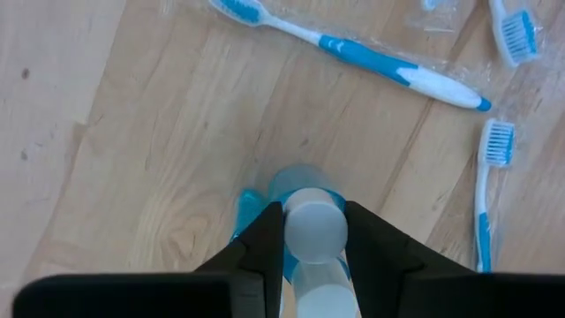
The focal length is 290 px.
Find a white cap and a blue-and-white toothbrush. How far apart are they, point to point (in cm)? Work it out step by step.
White cap: pixel (316, 222), depth ≈ 9.3 cm
Blue-and-white toothbrush: pixel (513, 26), depth ≈ 16.5 cm
Offset across the image ≈ 15.8 cm
Depth offset = 16.5 - 9.3 = 7.2 cm
Straight-line distance = √(offset across the image² + depth offset²) = √(15.8² + 7.2²) = 17.4 cm
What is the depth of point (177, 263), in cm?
18.3
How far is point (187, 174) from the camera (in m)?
0.17
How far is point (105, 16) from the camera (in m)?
0.15
